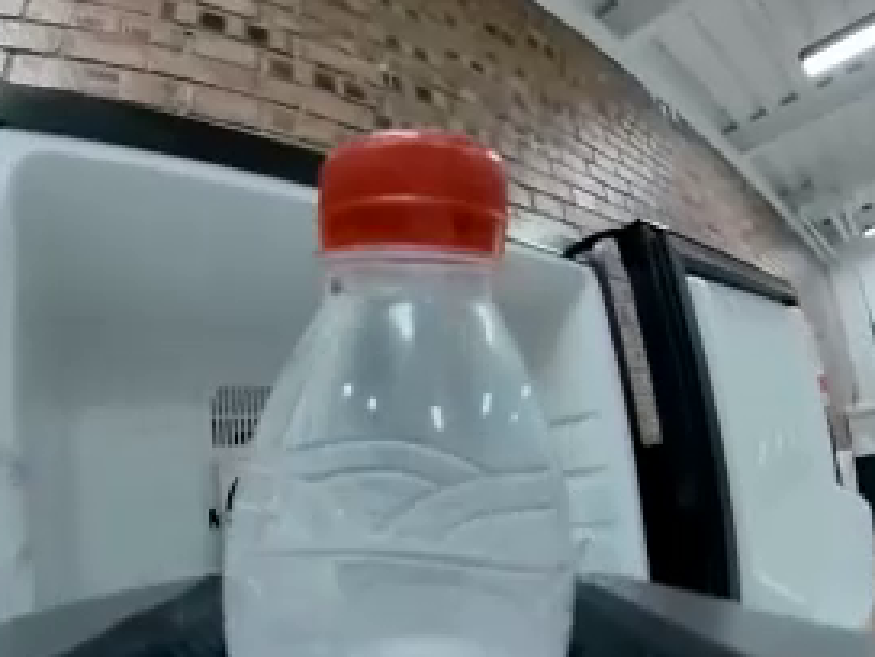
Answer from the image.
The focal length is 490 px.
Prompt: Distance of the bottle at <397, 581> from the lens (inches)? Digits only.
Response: 2.3

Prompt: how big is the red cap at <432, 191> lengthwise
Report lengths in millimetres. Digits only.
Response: 28

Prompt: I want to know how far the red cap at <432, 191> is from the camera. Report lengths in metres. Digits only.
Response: 0.065

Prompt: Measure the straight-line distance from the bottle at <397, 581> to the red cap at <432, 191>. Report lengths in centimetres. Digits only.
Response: 5.2

